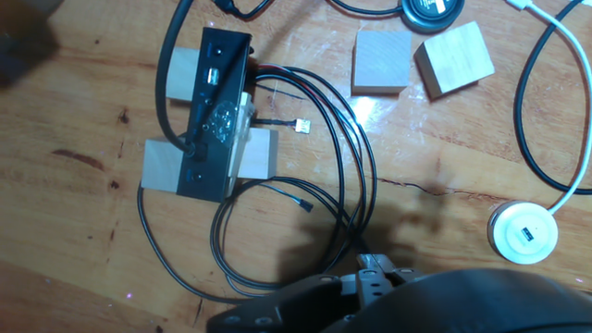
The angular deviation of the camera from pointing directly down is 7 degrees.
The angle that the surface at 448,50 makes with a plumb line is 88 degrees.
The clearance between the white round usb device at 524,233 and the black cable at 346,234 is 10.9 cm.
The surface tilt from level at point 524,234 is 1 degree.
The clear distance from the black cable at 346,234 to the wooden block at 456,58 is 7.1 cm.
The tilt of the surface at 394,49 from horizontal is 2 degrees.
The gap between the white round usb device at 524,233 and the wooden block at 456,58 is 12.1 cm.
